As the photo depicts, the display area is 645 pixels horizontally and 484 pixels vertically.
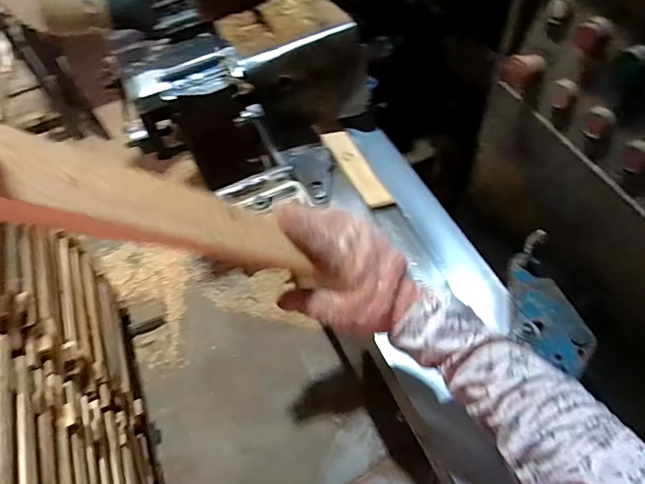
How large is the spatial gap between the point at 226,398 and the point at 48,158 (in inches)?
54.30

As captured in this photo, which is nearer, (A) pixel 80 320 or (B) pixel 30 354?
(B) pixel 30 354

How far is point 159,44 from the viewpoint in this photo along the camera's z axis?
1.11m

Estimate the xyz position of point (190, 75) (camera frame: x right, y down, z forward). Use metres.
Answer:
(-0.296, -0.372, 1.030)

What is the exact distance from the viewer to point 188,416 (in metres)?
1.45

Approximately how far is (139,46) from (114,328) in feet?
2.45

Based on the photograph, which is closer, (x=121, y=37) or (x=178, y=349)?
(x=121, y=37)

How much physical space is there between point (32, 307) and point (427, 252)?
2.426 feet

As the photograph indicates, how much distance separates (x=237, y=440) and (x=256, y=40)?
1069 mm

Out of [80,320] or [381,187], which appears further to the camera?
[80,320]

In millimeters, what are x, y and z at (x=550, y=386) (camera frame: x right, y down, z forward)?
(196, 123, 394)

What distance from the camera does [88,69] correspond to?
1812mm

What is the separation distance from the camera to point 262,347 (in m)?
1.55

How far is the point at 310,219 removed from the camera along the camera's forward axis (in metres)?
0.39

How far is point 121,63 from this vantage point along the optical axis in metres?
1.16

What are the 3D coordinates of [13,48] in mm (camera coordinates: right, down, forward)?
(-1203, -751, 1789)

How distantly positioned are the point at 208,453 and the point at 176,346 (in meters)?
0.39

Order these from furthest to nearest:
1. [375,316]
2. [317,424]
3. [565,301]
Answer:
[317,424] > [565,301] > [375,316]

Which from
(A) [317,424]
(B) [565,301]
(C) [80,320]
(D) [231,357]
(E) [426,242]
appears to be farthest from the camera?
(D) [231,357]

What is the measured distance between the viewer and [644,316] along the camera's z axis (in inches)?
22.60

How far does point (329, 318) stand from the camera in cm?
41.0

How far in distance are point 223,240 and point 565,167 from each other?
46.2 cm

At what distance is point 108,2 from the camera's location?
1049mm
